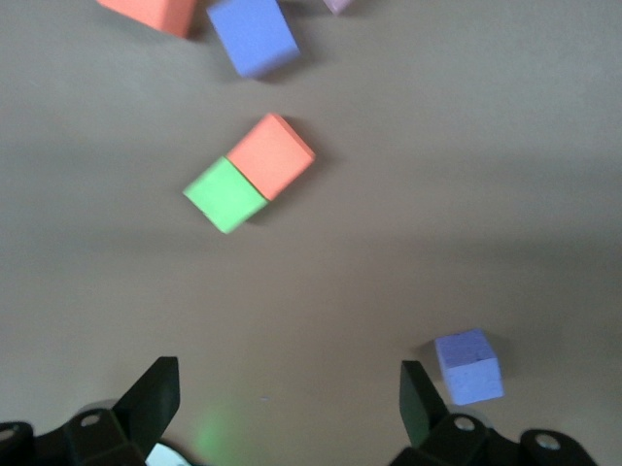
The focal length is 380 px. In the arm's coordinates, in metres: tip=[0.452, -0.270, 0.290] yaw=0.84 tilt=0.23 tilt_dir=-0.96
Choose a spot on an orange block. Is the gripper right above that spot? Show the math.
Orange block: at (273, 154)
Spot straight below the gripper: (318, 212)
Gap right in the picture ≈ -0.040 m
Gap up in the picture ≈ 0.074 m
Picture right, in the arm's axes = (cos(yaw), sin(yaw)) = (cos(0.84), sin(0.84)) = (0.667, 0.745)
Picture up, in the arm's axes = (-sin(yaw), cos(yaw)) = (-0.745, 0.667)
Move = gap right × picture right + gap up × picture up = -0.040 × (0.667, 0.745) + 0.074 × (-0.745, 0.667) = (-0.082, 0.020) m
Goal = tip + move = (0.452, -0.270) + (-0.082, 0.020) = (0.370, -0.250) m
Distance to move = √((-0.082)² + 0.020²) = 0.084 m
Lined up (within 0.02 m)? 0.084 ≥ 0.02, so no
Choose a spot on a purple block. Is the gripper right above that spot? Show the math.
Purple block: at (467, 359)
Spot straight below the gripper: (318, 212)
Gap right in the picture ≈ 0.178 m
Gap up in the picture ≈ -0.168 m
Picture right, in the arm's axes = (cos(yaw), sin(yaw)) = (cos(0.84), sin(0.84)) = (0.667, 0.745)
Picture up, in the arm's axes = (-sin(yaw), cos(yaw)) = (-0.745, 0.667)
Move = gap right × picture right + gap up × picture up = 0.178 × (0.667, 0.745) + (-0.168) × (-0.745, 0.667) = (0.244, 0.021) m
Goal = tip + move = (0.452, -0.270) + (0.244, 0.021) = (0.696, -0.249) m
Distance to move = √(0.244² + 0.021²) = 0.245 m
Lined up (within 0.02 m)? 0.245 ≥ 0.02, so no
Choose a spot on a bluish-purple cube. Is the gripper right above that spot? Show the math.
Bluish-purple cube: at (251, 28)
Spot straight below the gripper: (318, 212)
Gap right in the picture ≈ -0.054 m
Gap up in the picture ≈ 0.186 m
Picture right, in the arm's axes = (cos(yaw), sin(yaw)) = (cos(0.84), sin(0.84)) = (0.667, 0.745)
Picture up, in the arm's axes = (-sin(yaw), cos(yaw)) = (-0.745, 0.667)
Move = gap right × picture right + gap up × picture up = -0.054 × (0.667, 0.745) + 0.186 × (-0.745, 0.667) = (-0.175, 0.084) m
Goal = tip + move = (0.452, -0.270) + (-0.175, 0.084) = (0.277, -0.186) m
Distance to move = √((-0.175)² + 0.084²) = 0.194 m
Lined up (within 0.02 m)? 0.194 ≥ 0.02, so no
